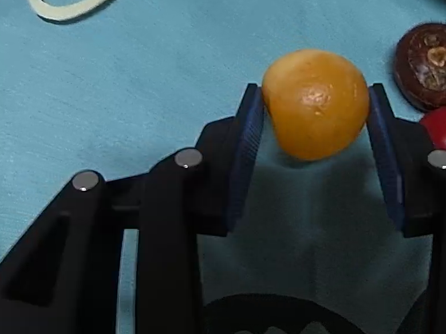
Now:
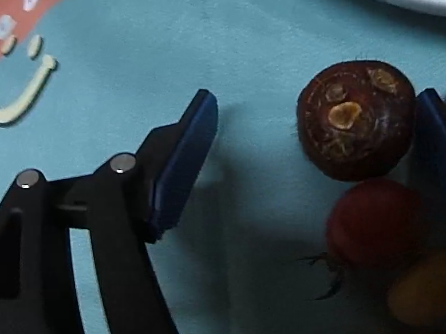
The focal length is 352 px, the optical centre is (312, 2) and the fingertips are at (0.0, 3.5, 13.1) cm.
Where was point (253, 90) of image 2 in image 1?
[343, 33]
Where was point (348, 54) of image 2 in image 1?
[418, 20]
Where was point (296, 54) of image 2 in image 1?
[379, 12]
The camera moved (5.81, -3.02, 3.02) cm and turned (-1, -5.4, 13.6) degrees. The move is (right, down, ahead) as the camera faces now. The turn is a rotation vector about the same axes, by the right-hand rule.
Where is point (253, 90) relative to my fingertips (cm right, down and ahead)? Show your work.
In image 1: (343, 33)
Lens distortion: small
Corrected for the turn = (343, 33) rotated by (1, 5.4, -13.6) degrees = (382, 15)
Shift in x = 382 - 253 = 129 px
Pixels from centre = 382 - 312 = 70 px
Depth = (focal length * move right - pixels from centre * move ahead) / shift = (352 * 5.81 - 70 * 3.02) / 129 = (2045.12 - 211.4) / 129 = 1833.72 / 129 = 14.2 cm
Right of the camera ≈ -2.5 cm
Down from the camera ≈ 3.7 cm
From the fingertips = (right, down, depth) - fingertips = (-2.5, 3.7, 14.2) - (0.0, 3.5, 13.1) = (-2.5, 0.2, 1.1) cm
Would the fingertips close on that exact spot? maybe
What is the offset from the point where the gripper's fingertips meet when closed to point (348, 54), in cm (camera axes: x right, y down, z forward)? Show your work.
In image 1: (418, 20)
Lens distortion: small
Corrected for the turn = (418, 20) rotated by (1, 5.4, -13.6) degrees = (456, -16)
Shift in x = 456 - 348 = 108 px
Pixels from centre = 456 - 312 = 144 px
Depth = (focal length * move right - pixels from centre * move ahead) / shift = (352 * 5.81 - 144 * 3.02) / 108 = (2045.12 - 434.88) / 108 = 1610.24 / 108 = 14.9 cm
Right of the camera = (x - centre x) * depth / focal length = (348 - 312) * 14.9 / 352 = 1.5 cm
Down from the camera = (y - centre y) * depth / focal length = (54 - 2) * 14.9 / 352 = 2.2 cm
From the fingertips = (right, down, depth) - fingertips = (1.5, 2.2, 14.9) - (0.0, 3.5, 13.1) = (1.5, -1.3, 1.8) cm
Would the fingertips close on that exact spot? no
